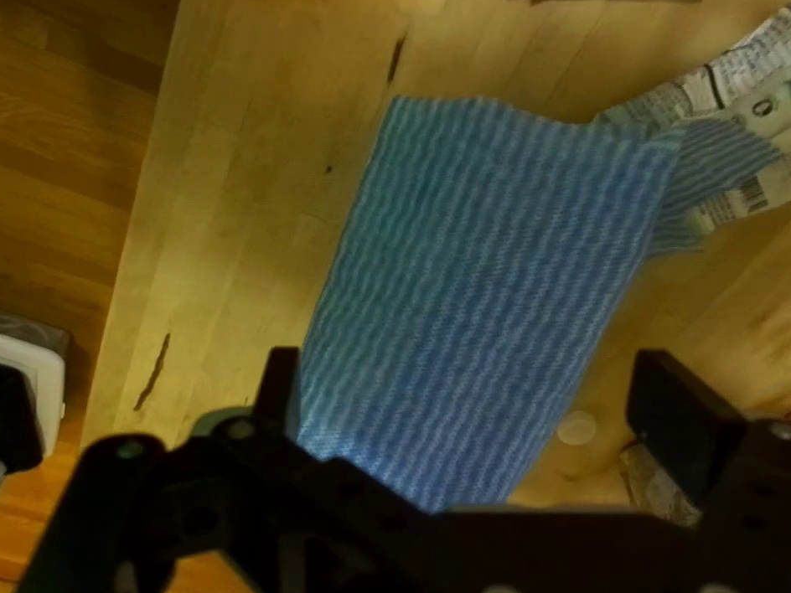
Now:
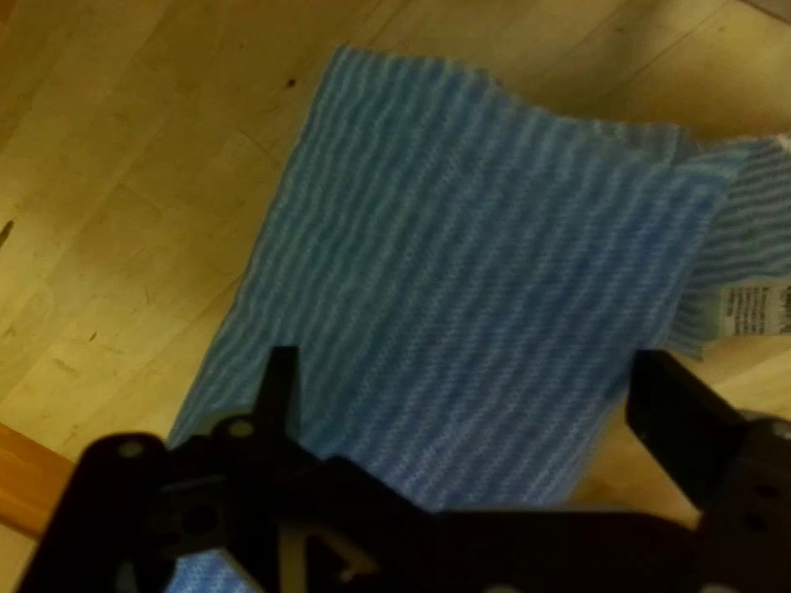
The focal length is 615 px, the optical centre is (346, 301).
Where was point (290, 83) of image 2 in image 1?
[328, 169]
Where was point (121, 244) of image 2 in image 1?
[246, 322]
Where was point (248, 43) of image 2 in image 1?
[291, 154]
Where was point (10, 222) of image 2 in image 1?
[167, 334]
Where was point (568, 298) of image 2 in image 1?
[551, 244]
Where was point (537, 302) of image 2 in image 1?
[532, 254]
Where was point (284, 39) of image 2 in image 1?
[314, 143]
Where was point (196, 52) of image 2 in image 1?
[259, 173]
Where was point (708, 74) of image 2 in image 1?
[617, 53]
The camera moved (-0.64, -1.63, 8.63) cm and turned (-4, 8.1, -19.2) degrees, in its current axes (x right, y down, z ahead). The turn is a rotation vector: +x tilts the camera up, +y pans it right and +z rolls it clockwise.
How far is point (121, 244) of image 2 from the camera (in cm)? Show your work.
In image 1: (246, 322)
Lens distortion: small
Corrected for the turn = (246, 322) rotated by (4, -8.1, 19.2) degrees = (161, 230)
Shift in x = 161 − 121 = 40 px
Pixels from centre = 161 − 346 = -185 px
Depth = (focal length × move right − pixels from centre × move ahead) / shift = (615 × (-0.64) − (-185) × 8.63) / 40 = (-393.6 − (-1596.55)) / 40 = 1202.95 / 40 = 30.1 cm
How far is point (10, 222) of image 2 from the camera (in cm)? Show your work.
In image 1: (167, 334)
Lens distortion: small
Corrected for the turn = (167, 334) rotated by (4, -8.1, 19.2) degrees = (75, 213)
Shift in x = 75 − 10 = 65 px
Pixels from centre = 75 − 346 = -271 px
Depth = (focal length × move right − pixels from centre × move ahead) / shift = (615 × (-0.64) − (-271) × 8.63) / 65 = (-393.6 − (-2338.73)) / 65 = 1945.13 / 65 = 29.9 cm
